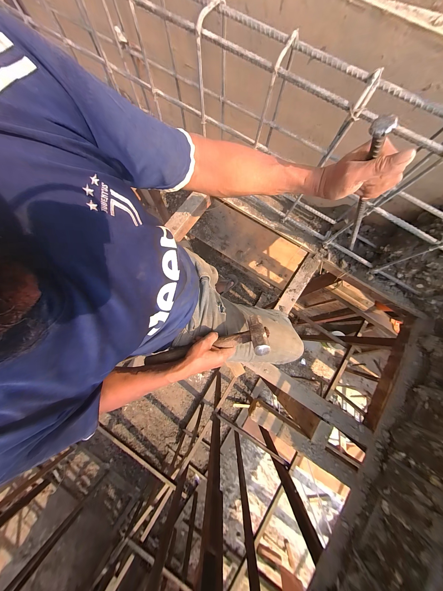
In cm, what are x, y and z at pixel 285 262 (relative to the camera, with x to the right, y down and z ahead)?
(58.1, -30.2, 174.7)

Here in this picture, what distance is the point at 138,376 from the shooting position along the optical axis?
0.414m

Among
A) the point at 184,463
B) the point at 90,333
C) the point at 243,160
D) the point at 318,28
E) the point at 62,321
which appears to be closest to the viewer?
the point at 62,321

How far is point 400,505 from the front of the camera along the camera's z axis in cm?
44.4

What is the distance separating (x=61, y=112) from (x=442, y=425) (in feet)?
2.861

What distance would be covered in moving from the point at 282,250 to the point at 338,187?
1.549 meters

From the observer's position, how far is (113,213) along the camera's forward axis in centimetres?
22.0

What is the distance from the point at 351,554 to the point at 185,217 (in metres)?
1.056

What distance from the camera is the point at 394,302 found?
0.637 m

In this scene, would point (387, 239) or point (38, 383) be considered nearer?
point (38, 383)

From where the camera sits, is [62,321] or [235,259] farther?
[235,259]

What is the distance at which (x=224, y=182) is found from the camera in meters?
0.336

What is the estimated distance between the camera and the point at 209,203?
770 mm

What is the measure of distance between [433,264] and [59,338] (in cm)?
77.2

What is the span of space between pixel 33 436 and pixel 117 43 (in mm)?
925

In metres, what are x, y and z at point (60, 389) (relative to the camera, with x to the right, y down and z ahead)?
(-0.182, 0.106, 0.216)

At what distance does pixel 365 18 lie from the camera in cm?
32.8

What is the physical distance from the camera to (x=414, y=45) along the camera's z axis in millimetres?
325

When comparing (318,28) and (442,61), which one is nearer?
(442,61)

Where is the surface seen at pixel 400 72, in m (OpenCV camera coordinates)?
(0.331, -0.413, 0.354)

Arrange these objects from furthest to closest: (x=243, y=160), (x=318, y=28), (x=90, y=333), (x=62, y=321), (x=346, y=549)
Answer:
(x=346, y=549) > (x=318, y=28) > (x=243, y=160) > (x=90, y=333) > (x=62, y=321)

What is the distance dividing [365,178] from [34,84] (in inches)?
14.01

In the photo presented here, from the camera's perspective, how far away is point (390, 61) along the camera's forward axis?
350 mm
